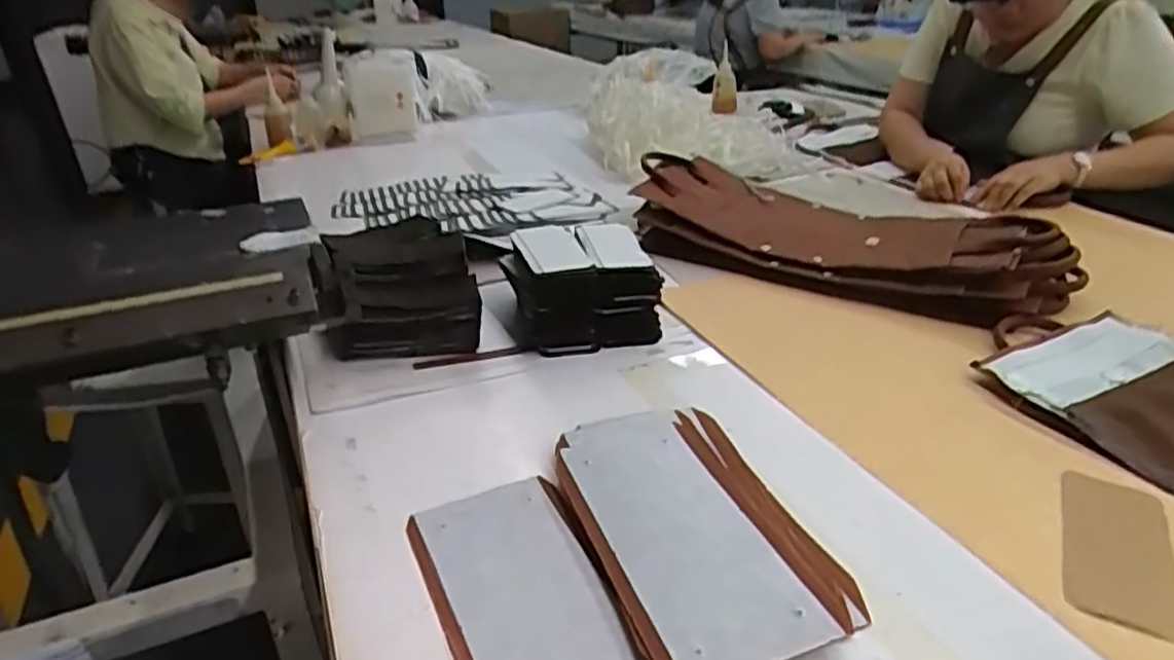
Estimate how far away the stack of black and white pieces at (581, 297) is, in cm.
88.5
